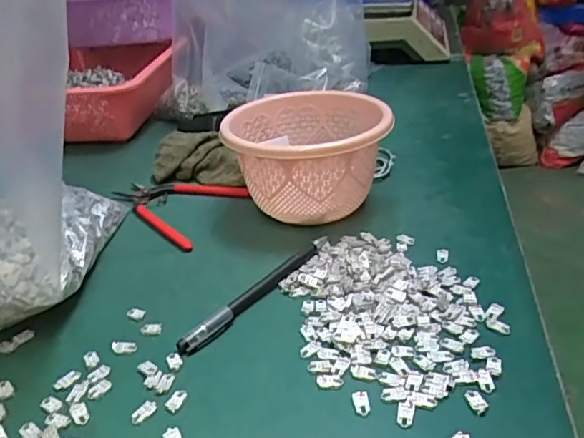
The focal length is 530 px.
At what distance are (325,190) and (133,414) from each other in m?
0.230

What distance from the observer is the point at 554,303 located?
1476 mm

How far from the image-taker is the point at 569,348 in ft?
4.289

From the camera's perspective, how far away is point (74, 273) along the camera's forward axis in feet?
1.289

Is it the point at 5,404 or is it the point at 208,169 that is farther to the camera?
the point at 208,169

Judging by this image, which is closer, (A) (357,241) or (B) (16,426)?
(B) (16,426)

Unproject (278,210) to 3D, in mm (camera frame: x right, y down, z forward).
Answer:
(-12, -8, 472)

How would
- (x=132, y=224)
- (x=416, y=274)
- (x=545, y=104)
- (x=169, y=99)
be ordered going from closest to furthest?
(x=416, y=274)
(x=132, y=224)
(x=169, y=99)
(x=545, y=104)

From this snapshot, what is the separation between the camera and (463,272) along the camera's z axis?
394 mm

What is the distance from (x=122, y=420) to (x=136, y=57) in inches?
26.93

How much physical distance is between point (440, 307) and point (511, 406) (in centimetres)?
8.6

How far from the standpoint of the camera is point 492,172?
55.4cm

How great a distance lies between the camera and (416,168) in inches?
22.51

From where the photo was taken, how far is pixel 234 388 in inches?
12.60

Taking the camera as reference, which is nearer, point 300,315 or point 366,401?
point 366,401

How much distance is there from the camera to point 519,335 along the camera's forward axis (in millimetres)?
338

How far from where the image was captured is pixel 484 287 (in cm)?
37.9

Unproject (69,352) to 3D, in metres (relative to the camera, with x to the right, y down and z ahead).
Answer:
(-0.149, 0.089, 0.354)

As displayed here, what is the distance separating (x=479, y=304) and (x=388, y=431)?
12.3 cm

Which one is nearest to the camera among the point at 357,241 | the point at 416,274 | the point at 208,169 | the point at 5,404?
the point at 5,404

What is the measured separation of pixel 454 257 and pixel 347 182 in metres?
0.107

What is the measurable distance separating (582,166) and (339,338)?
2299 millimetres

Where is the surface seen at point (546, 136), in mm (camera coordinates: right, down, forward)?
(1074, -349, 2227)
